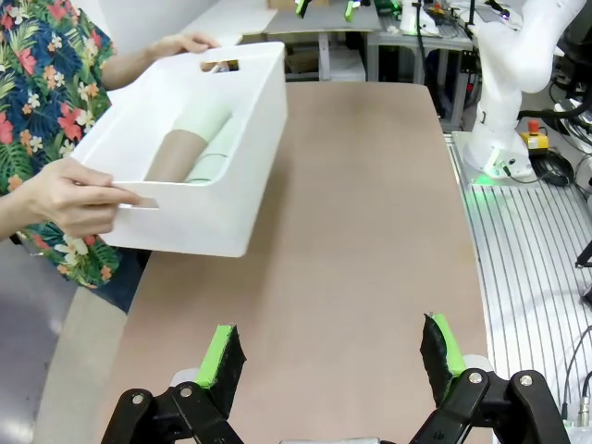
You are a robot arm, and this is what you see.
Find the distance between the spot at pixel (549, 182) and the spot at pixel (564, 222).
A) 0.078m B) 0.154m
B
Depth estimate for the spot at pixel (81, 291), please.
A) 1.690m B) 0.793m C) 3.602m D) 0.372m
A
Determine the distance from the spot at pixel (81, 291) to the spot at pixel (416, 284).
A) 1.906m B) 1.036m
A
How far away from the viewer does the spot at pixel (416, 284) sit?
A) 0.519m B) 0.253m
A
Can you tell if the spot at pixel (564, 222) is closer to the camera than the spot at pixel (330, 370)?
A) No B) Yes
A
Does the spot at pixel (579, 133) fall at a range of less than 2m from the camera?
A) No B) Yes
B
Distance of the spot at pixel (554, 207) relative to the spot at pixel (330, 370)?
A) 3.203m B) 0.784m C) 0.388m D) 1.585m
B
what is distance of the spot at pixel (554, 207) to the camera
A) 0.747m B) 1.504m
A
